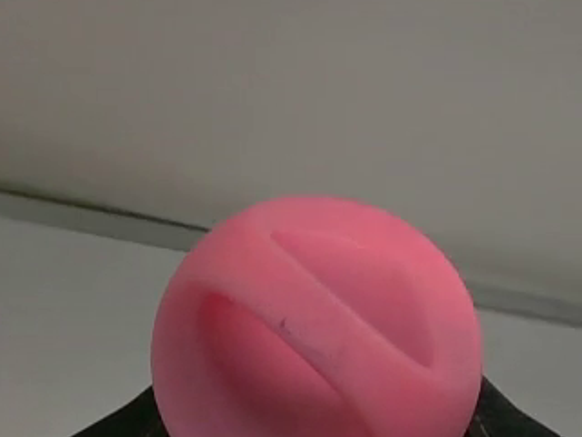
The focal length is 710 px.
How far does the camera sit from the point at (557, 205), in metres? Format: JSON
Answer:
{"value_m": 0.475}
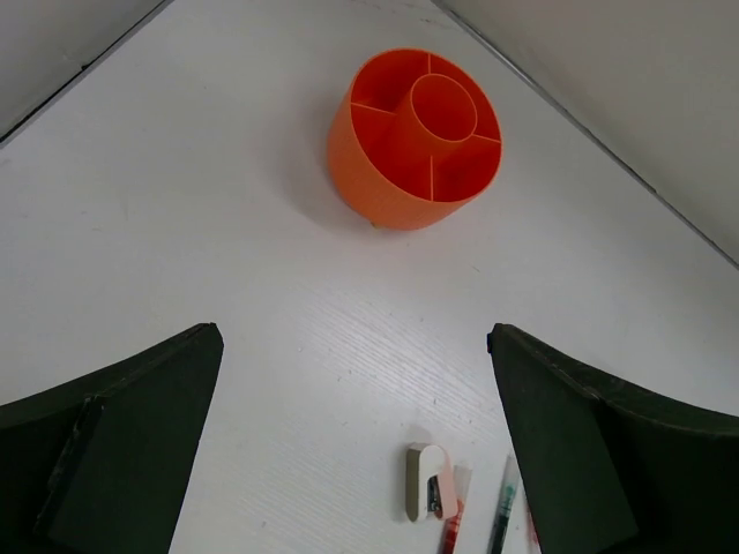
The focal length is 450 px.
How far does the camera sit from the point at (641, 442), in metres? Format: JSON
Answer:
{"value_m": 0.067}
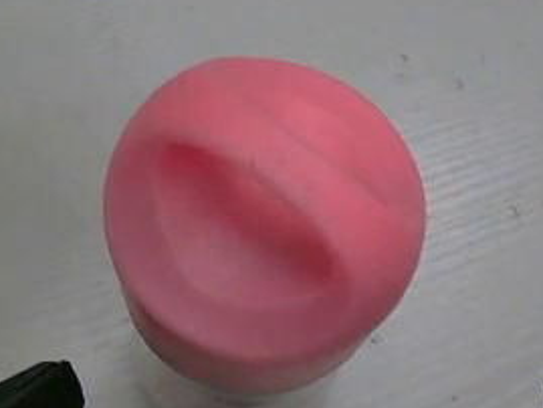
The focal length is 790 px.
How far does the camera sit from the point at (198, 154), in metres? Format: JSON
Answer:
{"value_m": 0.091}
